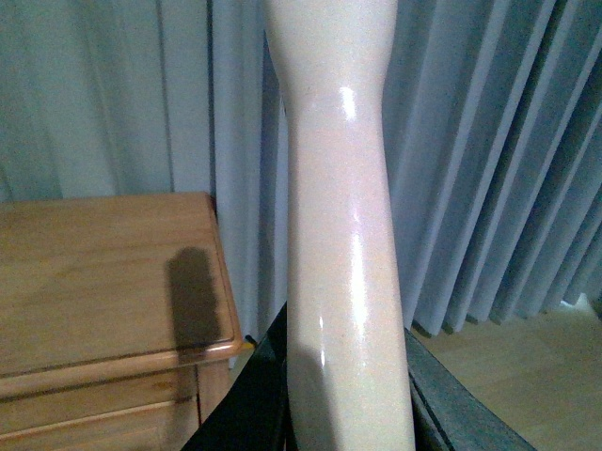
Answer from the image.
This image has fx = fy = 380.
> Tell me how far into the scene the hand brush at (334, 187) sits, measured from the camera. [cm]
7.7 cm
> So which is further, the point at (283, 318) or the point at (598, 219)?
the point at (598, 219)
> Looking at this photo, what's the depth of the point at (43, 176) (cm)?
67.9 cm
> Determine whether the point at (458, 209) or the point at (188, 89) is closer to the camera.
the point at (188, 89)
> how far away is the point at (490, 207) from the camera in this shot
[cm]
96.8 cm
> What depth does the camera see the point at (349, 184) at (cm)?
7.8 cm
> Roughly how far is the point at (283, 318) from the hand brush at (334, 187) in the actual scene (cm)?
3.3 cm
